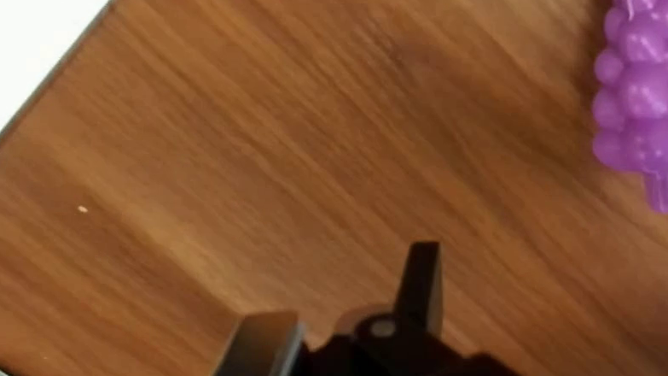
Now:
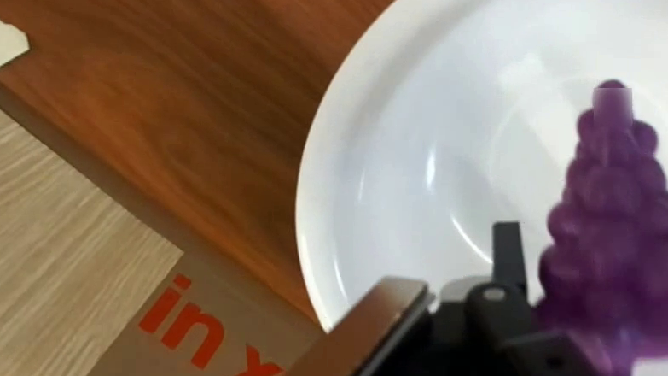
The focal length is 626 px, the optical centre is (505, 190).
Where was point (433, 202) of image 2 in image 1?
out of view
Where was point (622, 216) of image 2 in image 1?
moved
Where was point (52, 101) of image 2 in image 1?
out of view
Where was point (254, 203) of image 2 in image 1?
out of view
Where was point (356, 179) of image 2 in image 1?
out of view
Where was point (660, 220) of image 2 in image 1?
moved
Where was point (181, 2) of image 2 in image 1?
out of view
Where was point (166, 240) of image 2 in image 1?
out of view
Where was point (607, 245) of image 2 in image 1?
moved
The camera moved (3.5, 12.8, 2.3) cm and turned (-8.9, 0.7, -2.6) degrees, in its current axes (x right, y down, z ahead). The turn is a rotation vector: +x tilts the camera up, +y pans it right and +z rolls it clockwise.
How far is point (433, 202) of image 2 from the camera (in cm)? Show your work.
In image 1: out of view, so can't triangulate
Depth ≈ 27.0 cm
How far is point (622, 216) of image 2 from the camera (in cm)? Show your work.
In image 1: it moved, so can't triangulate
Depth ≈ 15.4 cm
